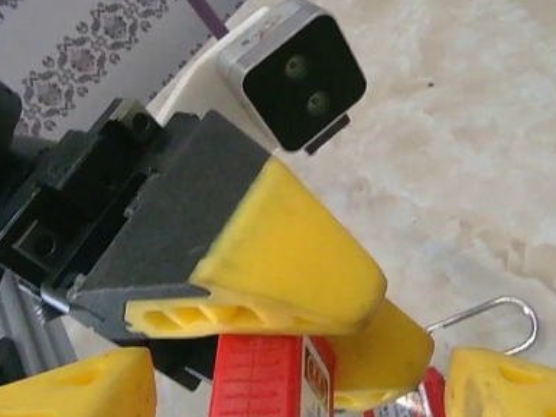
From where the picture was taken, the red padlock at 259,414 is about 5 inches away.
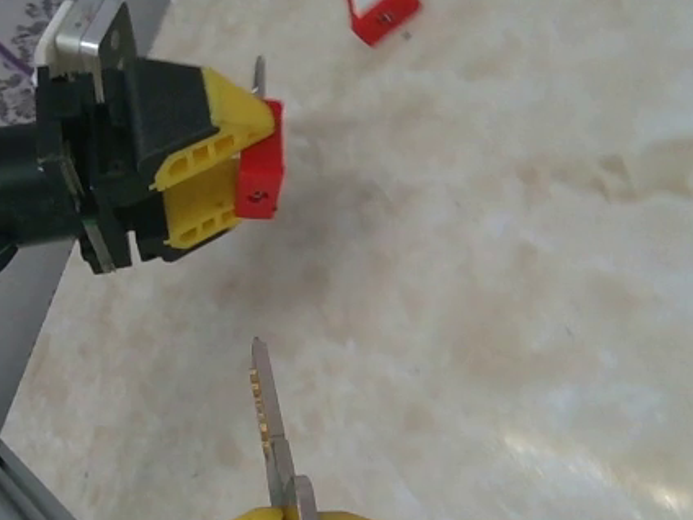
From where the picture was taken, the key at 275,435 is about 4 inches away.
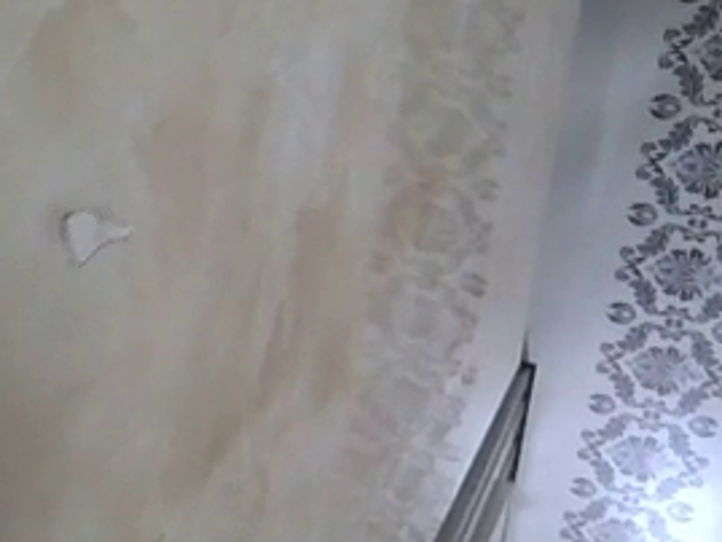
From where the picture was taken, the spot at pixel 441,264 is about 13 inches away.
